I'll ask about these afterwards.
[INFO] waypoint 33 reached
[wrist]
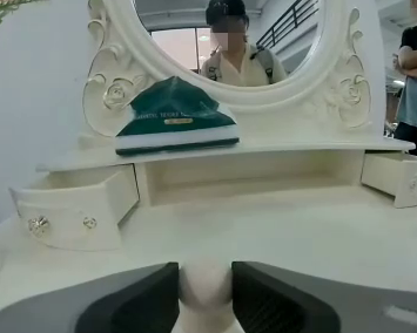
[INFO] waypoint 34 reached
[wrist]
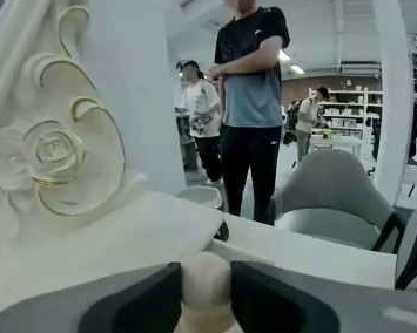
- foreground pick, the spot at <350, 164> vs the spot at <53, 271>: the spot at <53, 271>
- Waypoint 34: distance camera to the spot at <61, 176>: 14.8 cm
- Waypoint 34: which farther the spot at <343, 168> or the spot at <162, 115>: the spot at <343, 168>
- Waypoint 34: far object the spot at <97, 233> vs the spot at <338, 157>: the spot at <338, 157>
